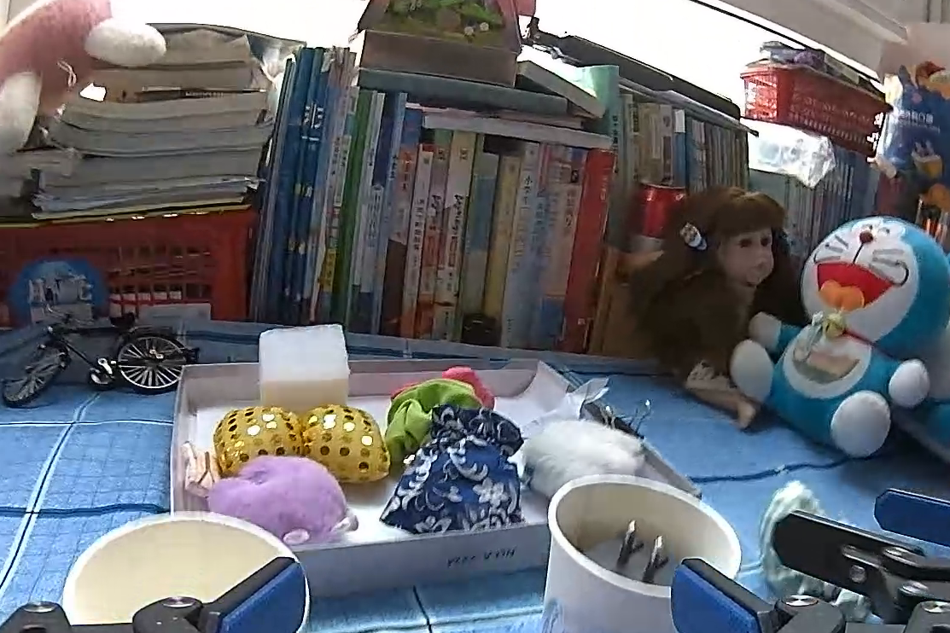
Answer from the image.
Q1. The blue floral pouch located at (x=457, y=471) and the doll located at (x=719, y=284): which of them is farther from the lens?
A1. The doll, by depth.

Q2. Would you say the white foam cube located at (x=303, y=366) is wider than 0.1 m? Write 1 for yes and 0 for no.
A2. 0

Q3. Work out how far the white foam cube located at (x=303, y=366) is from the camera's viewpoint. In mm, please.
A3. I'd estimate 407 mm.

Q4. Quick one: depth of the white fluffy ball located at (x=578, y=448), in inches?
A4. The camera is 15.1 in from the white fluffy ball located at (x=578, y=448).

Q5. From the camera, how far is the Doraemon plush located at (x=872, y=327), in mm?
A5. About 508 mm.

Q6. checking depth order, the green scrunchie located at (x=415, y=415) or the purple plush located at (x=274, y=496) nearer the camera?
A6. The purple plush, I think.

